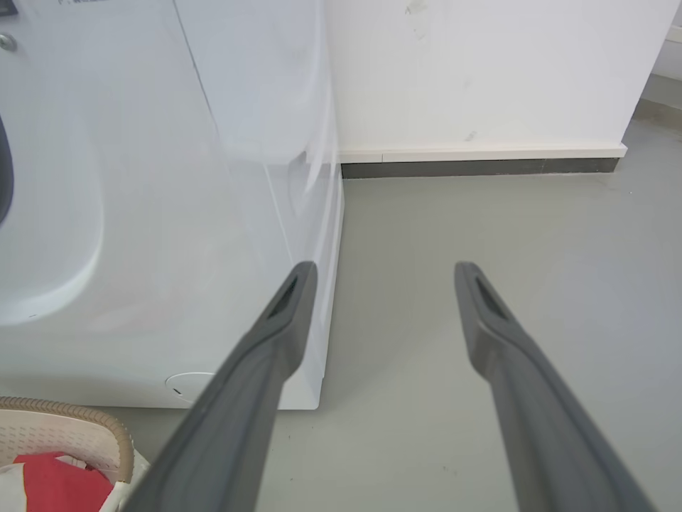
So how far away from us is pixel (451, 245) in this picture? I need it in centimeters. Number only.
69.4
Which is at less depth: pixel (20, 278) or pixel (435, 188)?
pixel (20, 278)
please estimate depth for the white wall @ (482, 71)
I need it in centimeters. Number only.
69.6
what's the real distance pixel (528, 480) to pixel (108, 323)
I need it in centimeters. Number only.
37.5
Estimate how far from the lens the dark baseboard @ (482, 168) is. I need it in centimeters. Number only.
83.9
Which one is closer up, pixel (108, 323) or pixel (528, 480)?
pixel (528, 480)
